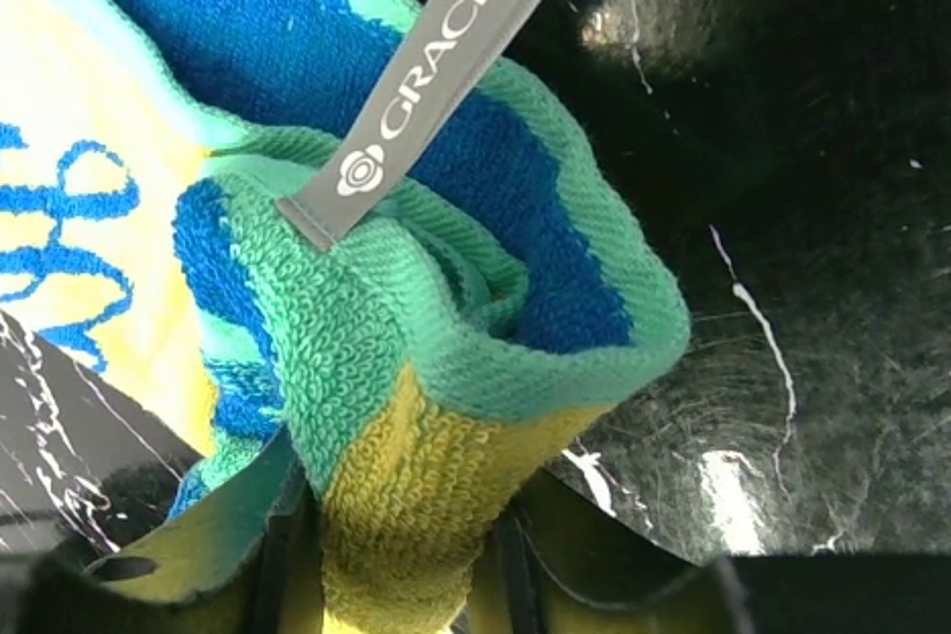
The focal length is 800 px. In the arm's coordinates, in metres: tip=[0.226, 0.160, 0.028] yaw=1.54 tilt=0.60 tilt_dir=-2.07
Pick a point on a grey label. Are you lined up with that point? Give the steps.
Grey label: pixel (459, 1)
Spot straight below the gripper: (448, 360)
Offset right in the image: about 0.010 m
Offset up in the image: about 0.075 m
Image right, in the arm's axes = (cos(yaw), sin(yaw)) = (cos(1.54), sin(1.54)) = (0.031, 1.000)
Image up, in the arm's axes = (-sin(yaw), cos(yaw)) = (-1.000, 0.031)
Move = offset right * image right + offset up * image up = 0.010 * (0.031, 1.000) + 0.075 * (-1.000, 0.031) = (-0.075, 0.012) m
Target = tip + move = (0.226, 0.160) + (-0.075, 0.012) = (0.151, 0.172) m
Length of the move = sqrt((-0.075)^2 + 0.012^2) = 0.076 m
Lined up (within 0.02 m)? 0.076 >= 0.02, so no
